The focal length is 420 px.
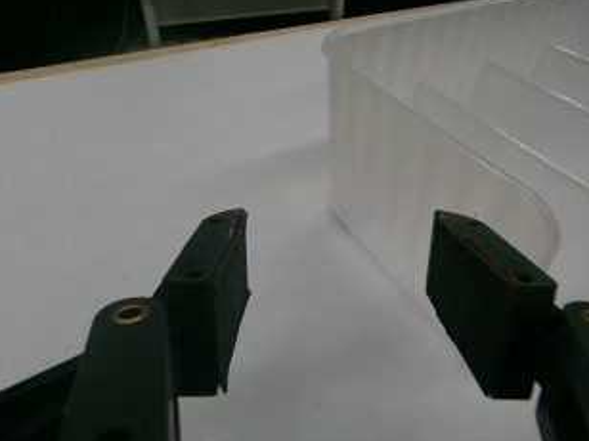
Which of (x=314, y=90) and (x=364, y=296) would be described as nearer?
(x=364, y=296)

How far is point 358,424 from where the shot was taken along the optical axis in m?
0.15

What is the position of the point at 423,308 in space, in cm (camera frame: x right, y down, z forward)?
(5.9, 4.0, 18.9)

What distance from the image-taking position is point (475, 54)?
0.24 metres

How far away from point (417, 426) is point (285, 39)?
363 mm

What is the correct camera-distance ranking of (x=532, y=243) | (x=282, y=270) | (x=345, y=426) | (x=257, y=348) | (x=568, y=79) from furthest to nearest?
(x=568, y=79) > (x=282, y=270) > (x=257, y=348) > (x=345, y=426) > (x=532, y=243)

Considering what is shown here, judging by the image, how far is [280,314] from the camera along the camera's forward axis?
7.36 inches

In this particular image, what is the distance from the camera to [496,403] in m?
0.16

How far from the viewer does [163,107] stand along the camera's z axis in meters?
0.31

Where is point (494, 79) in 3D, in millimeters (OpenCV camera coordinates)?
(121, -86, 249)

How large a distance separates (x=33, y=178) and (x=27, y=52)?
4.832 feet

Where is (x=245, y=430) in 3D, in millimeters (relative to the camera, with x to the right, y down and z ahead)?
(-18, 77, 152)

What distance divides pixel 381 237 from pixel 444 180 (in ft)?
0.20

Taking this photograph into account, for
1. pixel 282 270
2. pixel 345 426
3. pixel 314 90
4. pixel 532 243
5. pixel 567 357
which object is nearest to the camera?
pixel 567 357

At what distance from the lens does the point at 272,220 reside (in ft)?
0.75

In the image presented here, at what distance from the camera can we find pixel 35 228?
220mm

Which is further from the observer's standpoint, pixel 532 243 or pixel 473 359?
pixel 532 243

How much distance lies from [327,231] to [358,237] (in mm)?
17

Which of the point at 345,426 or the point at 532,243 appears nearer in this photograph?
the point at 532,243

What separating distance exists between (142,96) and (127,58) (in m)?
0.07

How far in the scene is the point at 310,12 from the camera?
1.89 meters

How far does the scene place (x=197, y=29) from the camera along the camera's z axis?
5.528 ft

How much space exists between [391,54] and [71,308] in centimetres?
19.5
